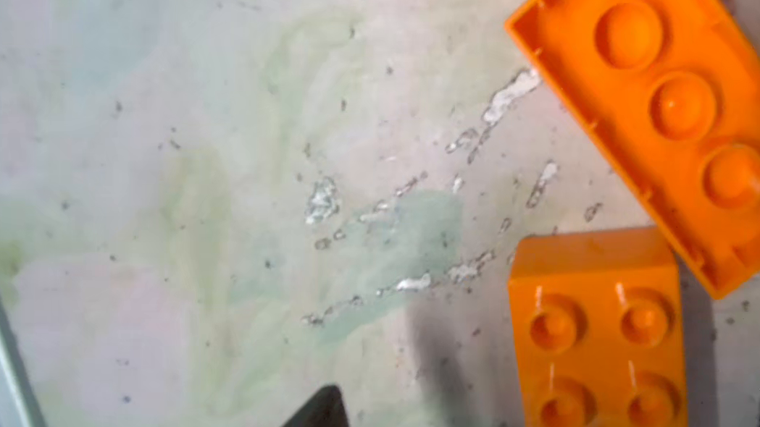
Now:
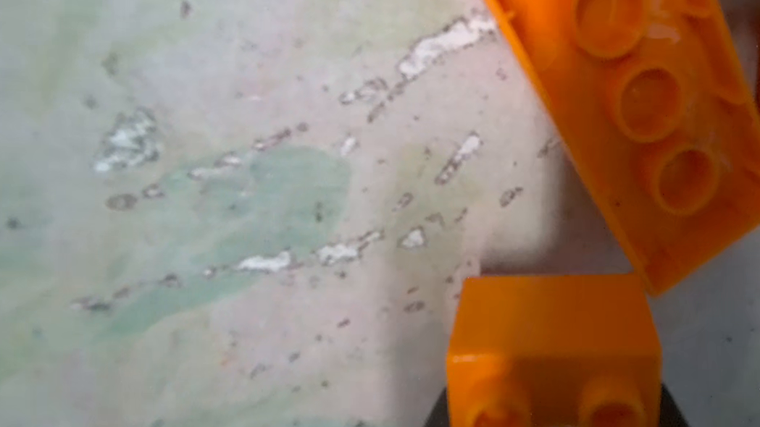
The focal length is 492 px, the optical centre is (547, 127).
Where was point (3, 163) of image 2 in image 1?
[260, 223]
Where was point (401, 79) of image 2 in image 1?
[487, 126]
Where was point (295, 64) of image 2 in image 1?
[412, 129]
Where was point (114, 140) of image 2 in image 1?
[314, 200]
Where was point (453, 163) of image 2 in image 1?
[539, 189]
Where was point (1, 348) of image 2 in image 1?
[268, 351]
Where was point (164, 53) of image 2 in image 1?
[334, 137]
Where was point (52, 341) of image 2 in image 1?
[294, 347]
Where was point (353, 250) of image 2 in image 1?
[474, 269]
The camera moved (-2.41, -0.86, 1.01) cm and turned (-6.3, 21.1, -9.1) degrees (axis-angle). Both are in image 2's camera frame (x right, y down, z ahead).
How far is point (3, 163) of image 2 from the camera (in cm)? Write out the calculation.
In image 1: (260, 223)
Lens distortion: small
With the camera's turn undone = (260, 223) rotated by (6.3, -21.1, 9.1) degrees = (-74, 112)
Shift in x = -74 - 3 = -77 px
Pixels from centre = -74 - 547 = -621 px
Depth = (focal length · move right - pixels from centre · move ahead) / shift = (492 · (-2.41) - (-621) · 1.01) / (-77) = (-1185.72 - (-627.21)) / (-77) = -558.51 / (-77) = 7.3 cm
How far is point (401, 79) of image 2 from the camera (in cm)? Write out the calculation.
In image 1: (487, 126)
Lens distortion: small
With the camera's turn undone = (487, 126) rotated by (6.3, -21.1, 9.1) degrees = (290, 41)
Shift in x = 290 - 401 = -111 px
Pixels from centre = 290 - 547 = -257 px
Depth = (focal length · move right - pixels from centre · move ahead) / shift = (492 · (-2.41) - (-257) · 1.01) / (-111) = (-1185.72 - (-259.57)) / (-111) = -926.15 / (-111) = 8.3 cm
